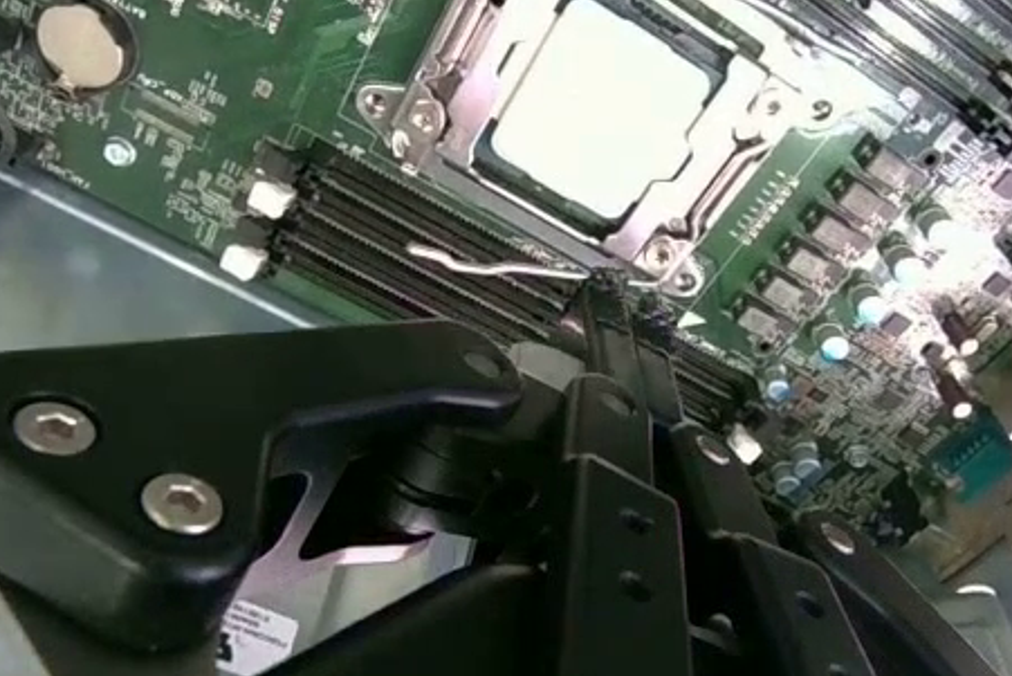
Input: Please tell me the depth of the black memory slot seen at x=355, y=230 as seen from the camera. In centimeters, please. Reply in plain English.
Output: Around 23.8 cm.
